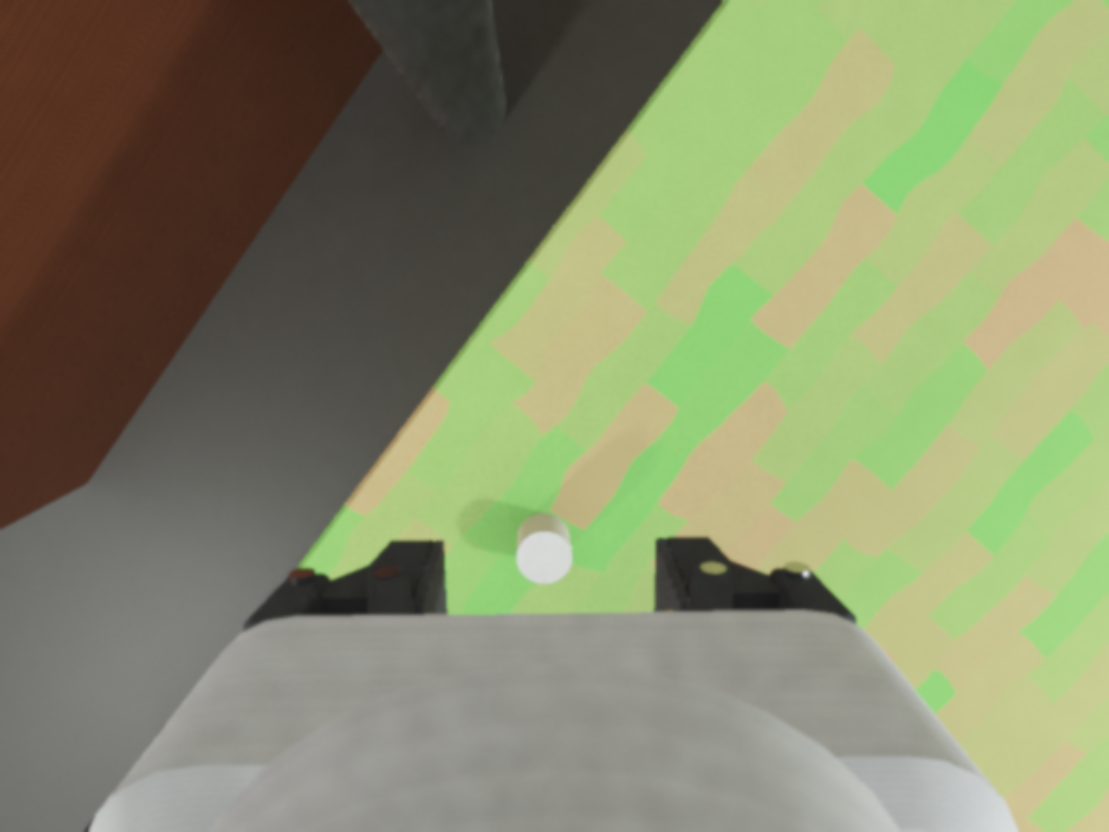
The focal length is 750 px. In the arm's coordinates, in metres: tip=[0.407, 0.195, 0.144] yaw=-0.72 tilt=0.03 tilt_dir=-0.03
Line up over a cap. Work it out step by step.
Cap: at (543, 548)
Going straight down, the gripper lands at: (537, 399)
Offset right in the picture ≈ 0.001 m
Offset up in the picture ≈ -0.064 m
Picture right, in the arm's axes = (cos(yaw), sin(yaw)) = (cos(-0.72), sin(-0.72)) = (0.752, -0.659)
Picture up, in the arm's axes = (-sin(yaw), cos(yaw)) = (0.659, 0.752)
Move = offset right × picture right + offset up × picture up = 0.001 × (0.752, -0.659) + (-0.064) × (0.659, 0.752) = (-0.041, -0.049) m
Goal = tip + move = (0.407, 0.195) + (-0.041, -0.049) = (0.366, 0.146) m
Distance to move = √((-0.041)² + (-0.049)²) = 0.064 m
Already lined up (within 0.02 m)? 0.064 ≥ 0.02, so no
